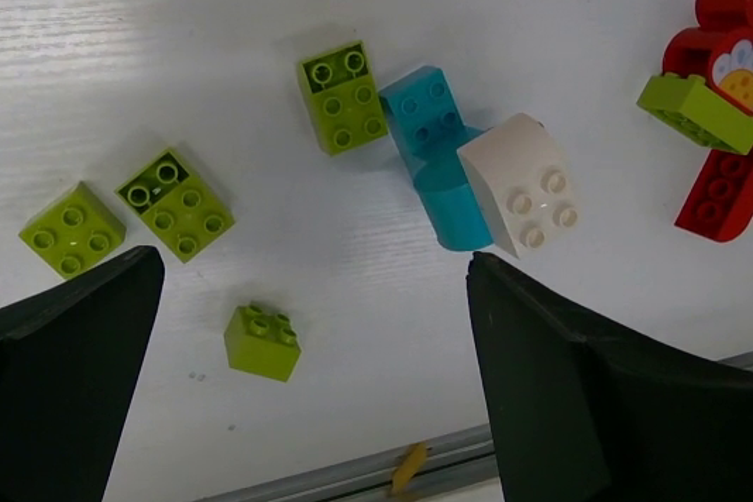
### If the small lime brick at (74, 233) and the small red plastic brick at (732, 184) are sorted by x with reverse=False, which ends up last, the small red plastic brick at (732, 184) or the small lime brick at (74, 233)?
the small red plastic brick

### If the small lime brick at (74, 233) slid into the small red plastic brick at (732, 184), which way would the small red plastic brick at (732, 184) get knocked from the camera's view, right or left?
right

